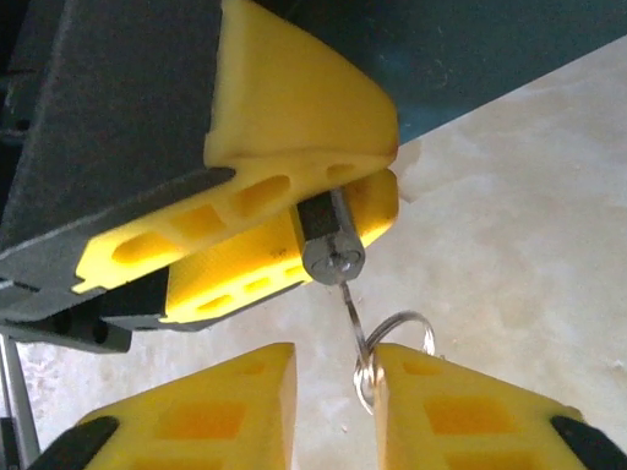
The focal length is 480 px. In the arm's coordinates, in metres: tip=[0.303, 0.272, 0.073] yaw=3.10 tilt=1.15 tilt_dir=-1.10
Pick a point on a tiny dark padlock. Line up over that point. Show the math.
Tiny dark padlock: at (330, 240)
Going straight down, the gripper lands at: (499, 383)
Gap right in the image ≈ 0.004 m
Gap up in the image ≈ 0.023 m
Image right, in the arm's axes = (cos(yaw), sin(yaw)) = (cos(3.10), sin(3.10)) = (-0.999, 0.042)
Image up, in the arm's axes = (-sin(yaw), cos(yaw)) = (-0.042, -0.999)
Move = gap right × image right + gap up × image up = 0.004 × (-0.999, 0.042) + 0.023 × (-0.042, -0.999) = (-0.005, -0.023) m
New position = tip + move = (0.303, 0.272) + (-0.005, -0.023) = (0.298, 0.249) m
Distance to move = √((-0.005)² + (-0.023)²) = 0.024 m
Lined up before the move (within 0.02 m)? 0.024 ≥ 0.02, so no
